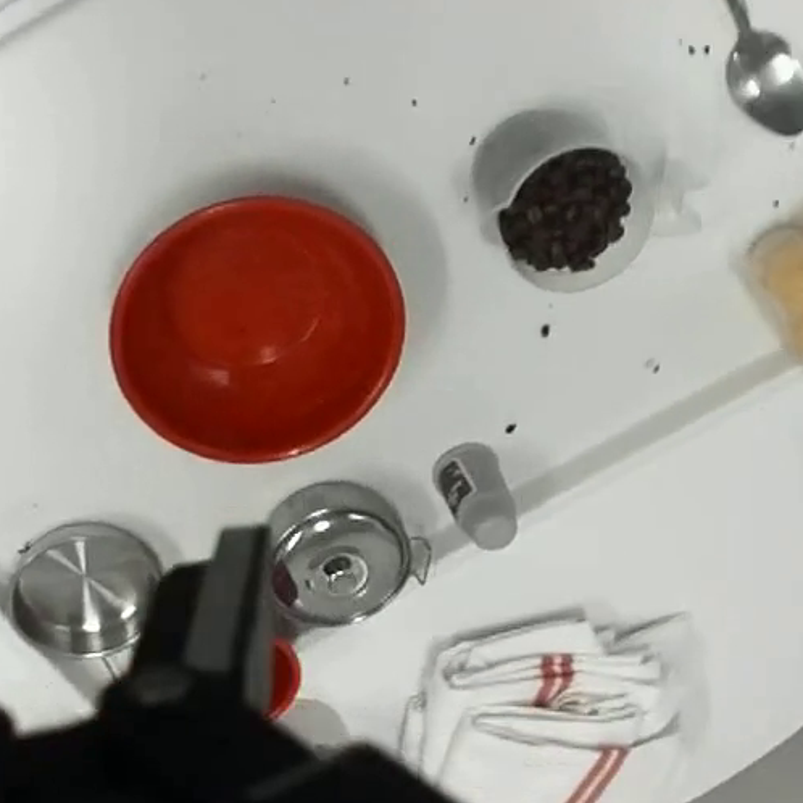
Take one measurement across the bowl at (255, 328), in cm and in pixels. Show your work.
Actual size ≈ 16.5 cm
Opposite edges: (110, 330), (403, 330)
Size in the image = 403 − 110 = 293 px
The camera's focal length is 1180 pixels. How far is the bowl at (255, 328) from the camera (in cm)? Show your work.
Distance from the camera = focal length × actual size / size in the image = 1180 × 16.5 / 293 = 66.5 cm
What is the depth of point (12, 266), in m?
0.657
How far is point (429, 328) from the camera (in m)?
0.726
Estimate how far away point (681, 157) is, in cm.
70.6
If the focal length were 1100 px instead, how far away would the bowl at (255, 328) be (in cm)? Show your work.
Distance from the camera = focal length × actual size / size in the image = 1100 × 16.5 / 293 = 61.9 cm
